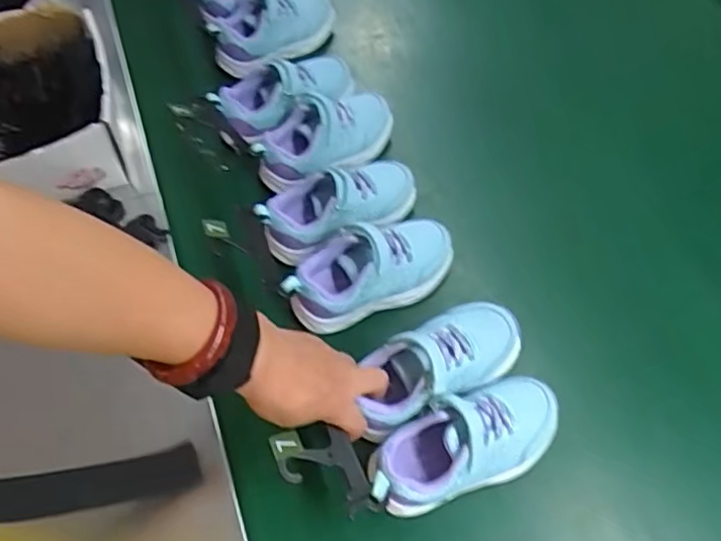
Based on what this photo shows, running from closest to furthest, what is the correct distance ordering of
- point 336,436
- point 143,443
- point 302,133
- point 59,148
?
point 336,436 → point 143,443 → point 59,148 → point 302,133

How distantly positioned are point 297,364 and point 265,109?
1.043ft

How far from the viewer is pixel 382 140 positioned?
680 mm

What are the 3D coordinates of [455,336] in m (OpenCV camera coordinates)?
(0.079, 0.055, 0.515)

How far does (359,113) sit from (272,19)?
14.9 centimetres

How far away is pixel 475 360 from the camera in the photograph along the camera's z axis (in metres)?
0.51

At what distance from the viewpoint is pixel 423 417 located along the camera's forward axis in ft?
1.60

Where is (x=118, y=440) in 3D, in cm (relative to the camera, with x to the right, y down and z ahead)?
(-20.4, 14.3, 52.3)

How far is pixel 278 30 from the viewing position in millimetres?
712

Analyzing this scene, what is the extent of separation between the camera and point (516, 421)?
49.6 centimetres

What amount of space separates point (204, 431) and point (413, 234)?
10.24 inches

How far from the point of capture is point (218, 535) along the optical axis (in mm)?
547

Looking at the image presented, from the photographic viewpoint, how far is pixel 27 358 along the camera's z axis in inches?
19.39

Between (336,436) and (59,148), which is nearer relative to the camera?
(336,436)

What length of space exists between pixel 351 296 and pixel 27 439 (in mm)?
293

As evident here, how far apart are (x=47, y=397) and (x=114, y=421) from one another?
56 mm

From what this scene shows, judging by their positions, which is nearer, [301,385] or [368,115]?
[301,385]

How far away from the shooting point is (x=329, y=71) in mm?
718

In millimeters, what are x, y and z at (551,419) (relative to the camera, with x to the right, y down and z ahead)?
(157, 122, 505)

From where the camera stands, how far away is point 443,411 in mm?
477

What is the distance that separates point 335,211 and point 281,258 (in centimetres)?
8.1

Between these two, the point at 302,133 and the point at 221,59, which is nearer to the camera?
the point at 302,133

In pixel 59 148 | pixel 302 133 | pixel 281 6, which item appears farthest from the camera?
pixel 281 6
